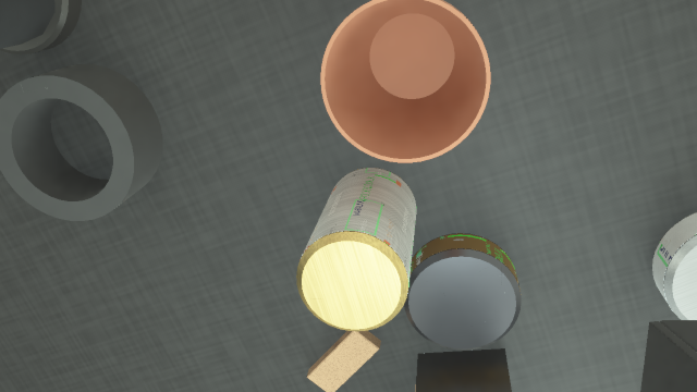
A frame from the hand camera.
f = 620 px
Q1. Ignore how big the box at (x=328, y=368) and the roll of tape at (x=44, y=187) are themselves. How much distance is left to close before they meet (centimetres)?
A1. 20 centimetres

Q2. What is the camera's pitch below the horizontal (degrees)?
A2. 67 deg

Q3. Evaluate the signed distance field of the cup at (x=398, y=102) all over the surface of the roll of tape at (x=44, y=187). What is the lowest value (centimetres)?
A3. 15 centimetres

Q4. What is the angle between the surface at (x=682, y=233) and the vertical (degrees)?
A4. 0 deg

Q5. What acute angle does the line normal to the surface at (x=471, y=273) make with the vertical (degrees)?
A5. 0 deg

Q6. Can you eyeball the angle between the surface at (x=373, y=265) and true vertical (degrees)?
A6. 90 deg

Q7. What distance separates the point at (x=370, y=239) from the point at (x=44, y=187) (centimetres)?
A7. 26 centimetres

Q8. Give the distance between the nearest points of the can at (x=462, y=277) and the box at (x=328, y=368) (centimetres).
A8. 4 centimetres

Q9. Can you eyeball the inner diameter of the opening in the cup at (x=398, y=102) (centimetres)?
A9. 9 centimetres

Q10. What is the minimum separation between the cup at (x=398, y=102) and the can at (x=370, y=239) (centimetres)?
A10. 4 centimetres

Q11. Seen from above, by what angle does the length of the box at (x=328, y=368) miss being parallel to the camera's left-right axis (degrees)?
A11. 51 deg

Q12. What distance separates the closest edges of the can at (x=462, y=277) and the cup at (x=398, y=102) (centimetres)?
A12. 9 centimetres

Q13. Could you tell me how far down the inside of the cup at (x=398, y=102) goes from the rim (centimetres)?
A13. 9 centimetres

